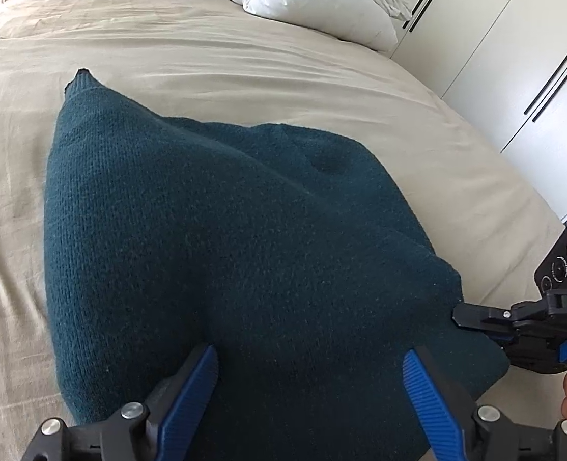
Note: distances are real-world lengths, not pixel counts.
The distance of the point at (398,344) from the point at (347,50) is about 93.9 centimetres.
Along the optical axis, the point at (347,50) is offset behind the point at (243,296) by 70.4 centimetres.
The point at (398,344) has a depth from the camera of 15.3 centimetres.
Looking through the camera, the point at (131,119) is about 16.4 centimetres away.
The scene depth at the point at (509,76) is 116.6 centimetres.
